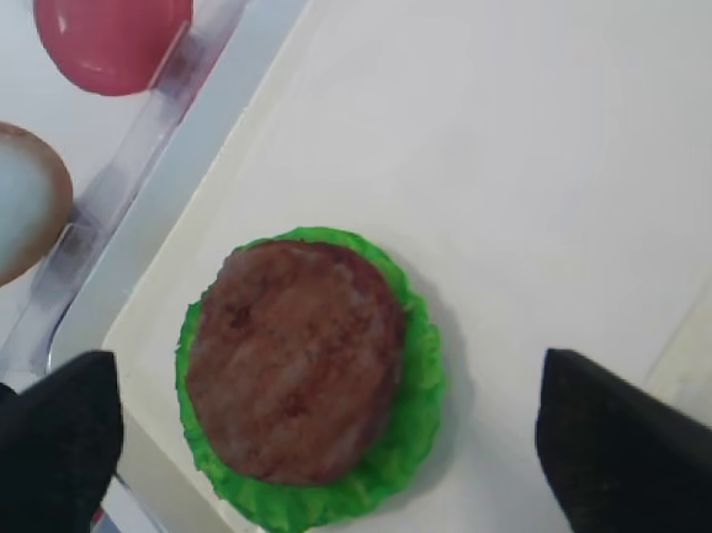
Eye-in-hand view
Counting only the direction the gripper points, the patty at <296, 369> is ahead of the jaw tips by 0.075 metres.
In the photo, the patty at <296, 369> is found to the left of the gripper.
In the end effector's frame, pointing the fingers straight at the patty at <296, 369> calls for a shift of 0.011 metres left and 0.042 metres down.
